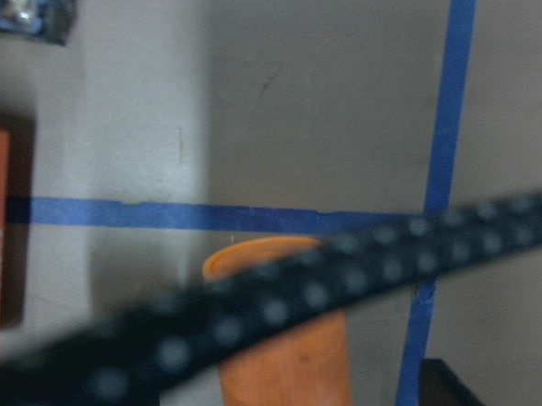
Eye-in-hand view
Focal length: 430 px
- Tell me the up/down offset of the orange cylinder located at (286, 355) relative to the end effector's line of sight in the wrist image.
- Target offset 11 mm up.
